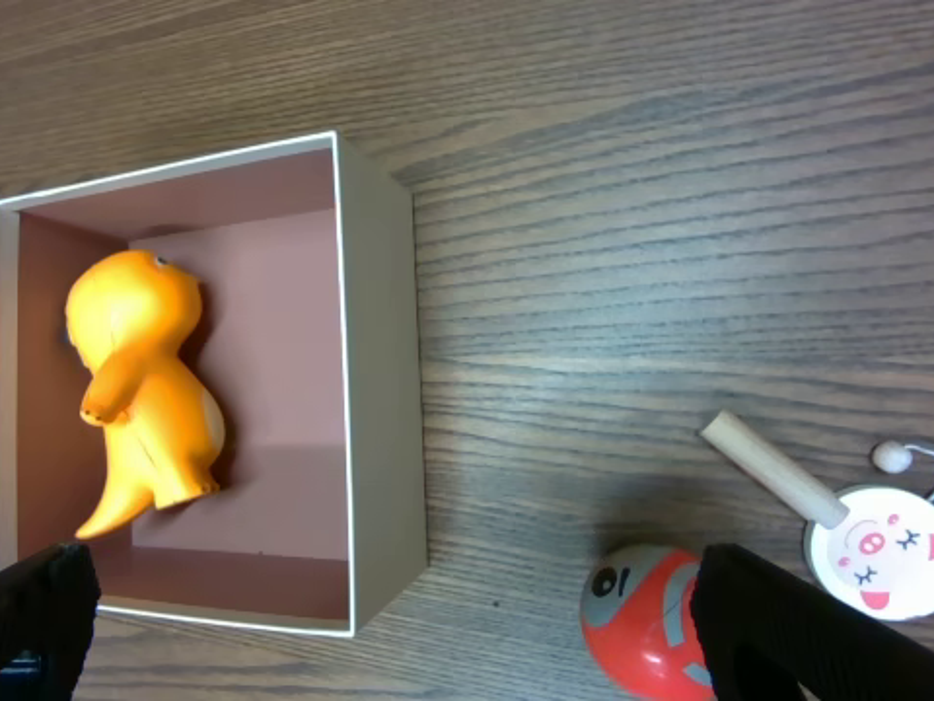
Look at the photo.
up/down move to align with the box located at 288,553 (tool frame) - 17.1cm down
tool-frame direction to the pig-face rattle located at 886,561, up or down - down
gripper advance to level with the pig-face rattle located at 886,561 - 11.2cm
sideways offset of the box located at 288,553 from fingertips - 5.3cm to the left
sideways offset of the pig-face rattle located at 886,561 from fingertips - 19.0cm to the right
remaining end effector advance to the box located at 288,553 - 19.1cm
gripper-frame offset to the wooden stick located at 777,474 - 15.4cm to the right, 7.7cm down, 13.5cm forward
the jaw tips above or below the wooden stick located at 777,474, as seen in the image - below
